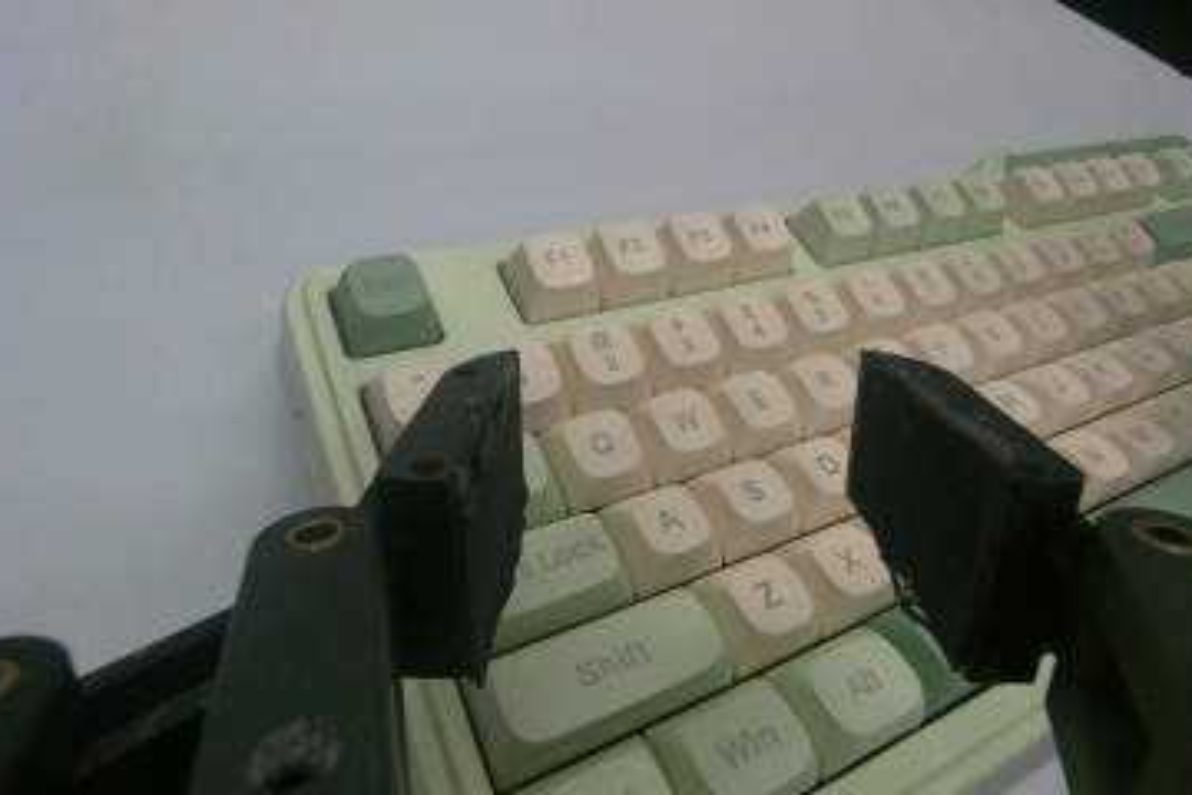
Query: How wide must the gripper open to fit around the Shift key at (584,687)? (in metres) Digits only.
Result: 0.017
